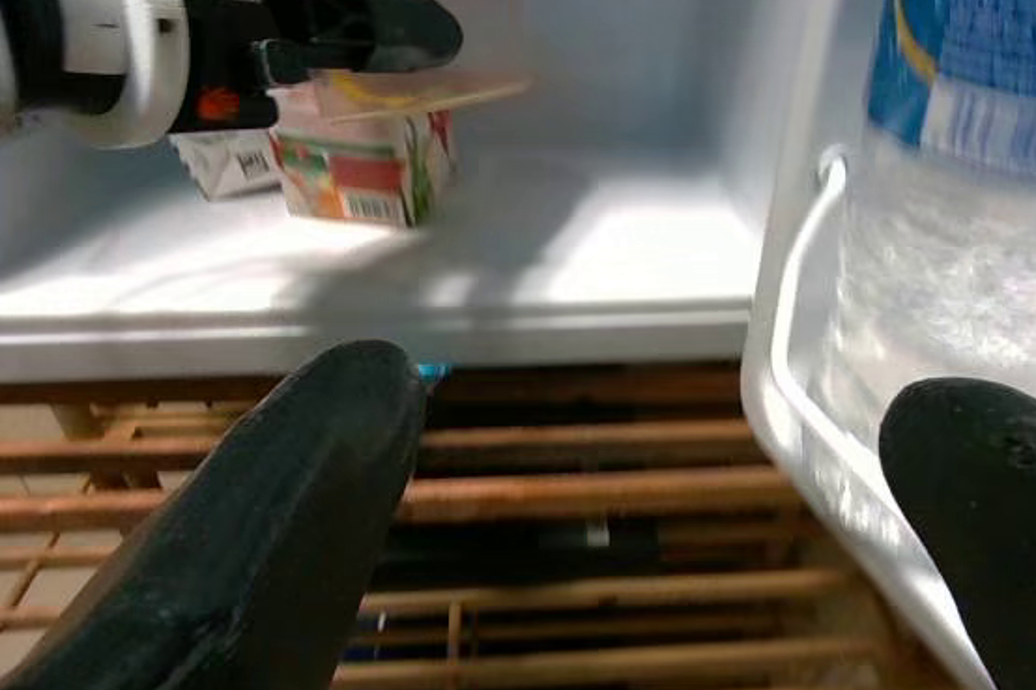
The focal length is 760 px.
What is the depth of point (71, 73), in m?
0.184
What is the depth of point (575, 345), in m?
0.336
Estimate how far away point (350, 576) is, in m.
0.076
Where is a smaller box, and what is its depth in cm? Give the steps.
Pixel: (380, 169)
Edge pixels: (273, 144), (455, 175)
Size in the image = √((455 − 273)² + (175 − 144)²) = 185 px
Actual size ≈ 8.8 cm
Distance = focal length × actual size ÷ size in the image = 760 × 8.8 ÷ 185 = 36.2 cm
